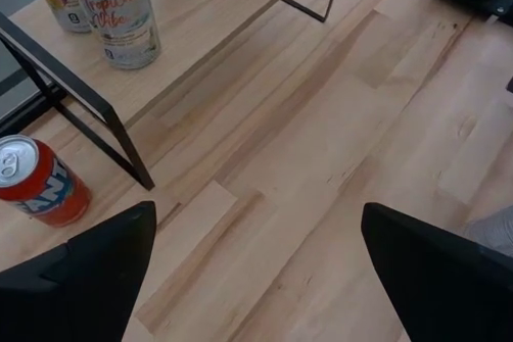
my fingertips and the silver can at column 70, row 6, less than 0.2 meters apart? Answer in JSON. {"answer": false}
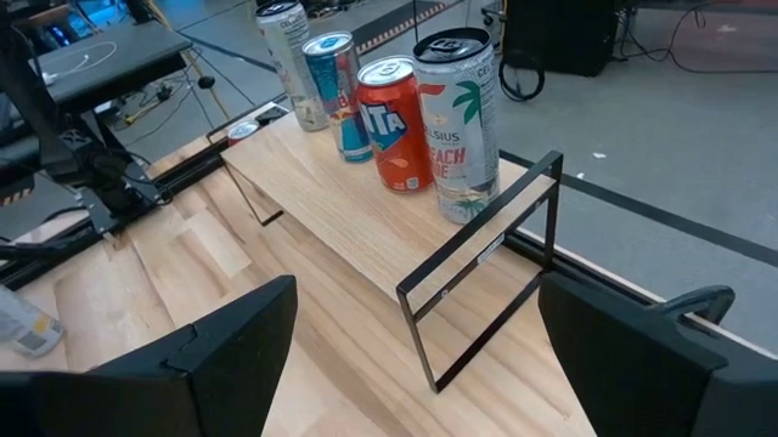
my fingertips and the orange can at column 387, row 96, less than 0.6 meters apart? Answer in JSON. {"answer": true}
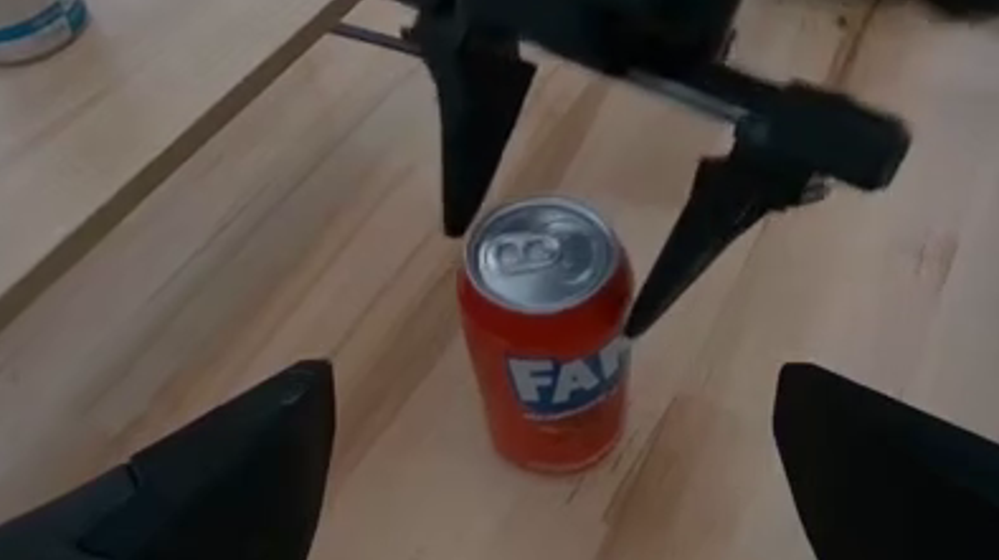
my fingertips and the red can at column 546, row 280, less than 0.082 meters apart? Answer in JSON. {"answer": false}
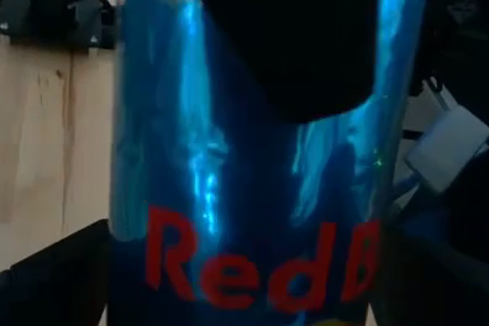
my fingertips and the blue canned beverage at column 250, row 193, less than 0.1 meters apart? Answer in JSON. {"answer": true}
